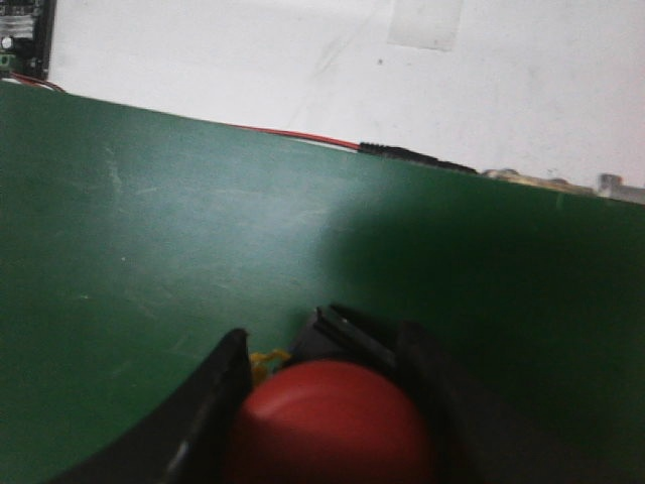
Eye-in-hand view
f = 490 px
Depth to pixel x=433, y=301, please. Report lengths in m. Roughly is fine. Close to 0.16 meters.
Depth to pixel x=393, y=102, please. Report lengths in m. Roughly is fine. Close to 0.23 meters.
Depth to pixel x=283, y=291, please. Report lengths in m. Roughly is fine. Close to 0.16 meters.
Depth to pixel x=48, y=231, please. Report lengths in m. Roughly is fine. Close to 0.17 meters.
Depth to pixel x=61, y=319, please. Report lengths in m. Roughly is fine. Close to 0.17 meters.
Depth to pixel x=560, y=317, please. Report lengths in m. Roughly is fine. Close to 0.15 meters.
